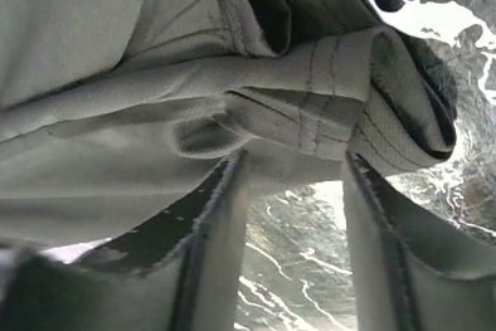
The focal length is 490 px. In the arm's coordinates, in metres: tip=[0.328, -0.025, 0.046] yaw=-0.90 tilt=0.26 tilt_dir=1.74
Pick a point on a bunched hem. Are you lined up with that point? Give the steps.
Bunched hem: pixel (326, 87)
Going straight down, the gripper lands at: (307, 118)
Error right in the picture: about 0.006 m
Error up in the picture: about 0.013 m
Picture right, in the arm's axes = (cos(yaw), sin(yaw)) = (cos(-0.90), sin(-0.90)) = (0.622, -0.783)
Picture up, in the arm's axes = (-sin(yaw), cos(yaw)) = (0.783, 0.622)
Move = error right * picture right + error up * picture up = 0.006 * (0.622, -0.783) + 0.013 * (0.783, 0.622) = (0.014, 0.003) m
New position = tip + move = (0.328, -0.025) + (0.014, 0.003) = (0.342, -0.022) m
Length of the move = sqrt(0.014^2 + 0.003^2) = 0.014 m
Lined up (within 0.02 m)? 0.014 < 0.02, so yes
